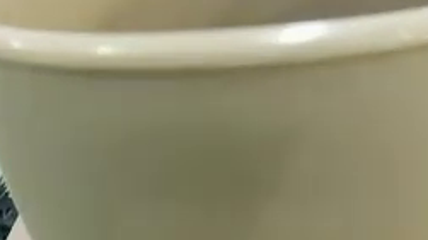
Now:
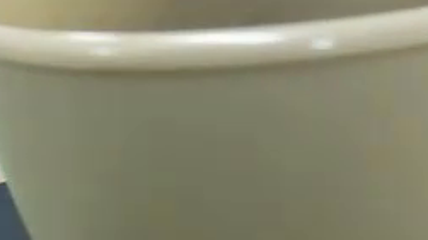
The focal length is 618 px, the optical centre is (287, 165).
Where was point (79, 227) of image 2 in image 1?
on the gripper
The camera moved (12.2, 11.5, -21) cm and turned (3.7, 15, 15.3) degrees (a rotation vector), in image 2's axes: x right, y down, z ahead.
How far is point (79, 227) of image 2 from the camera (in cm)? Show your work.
Match in image 1: it moves with the camera, so can't triangulate
Depth by eye ≈ 6.1 cm
